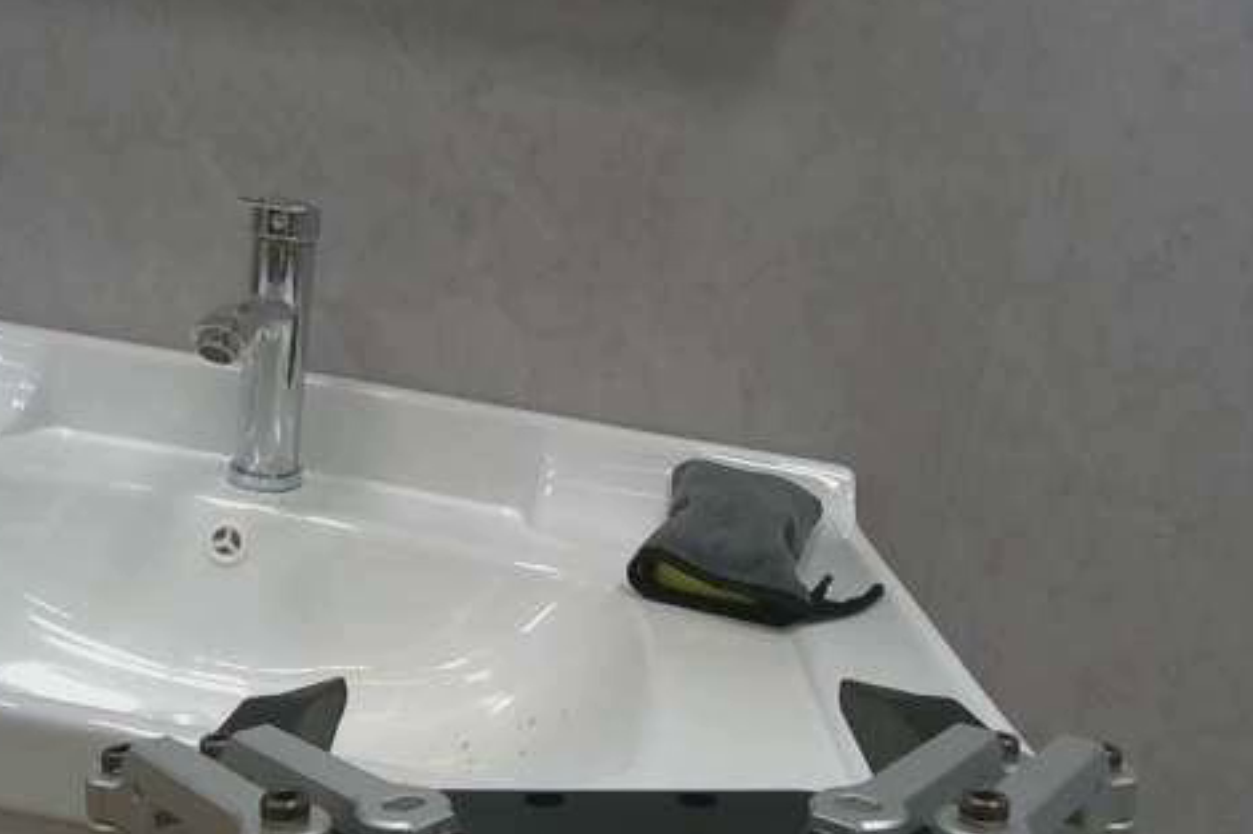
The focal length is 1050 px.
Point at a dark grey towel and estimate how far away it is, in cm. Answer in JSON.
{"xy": [726, 552], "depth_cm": 59.8}
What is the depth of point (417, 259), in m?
0.745
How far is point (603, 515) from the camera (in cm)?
70.4
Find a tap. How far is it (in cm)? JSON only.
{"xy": [257, 334], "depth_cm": 62.8}
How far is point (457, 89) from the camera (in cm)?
71.9
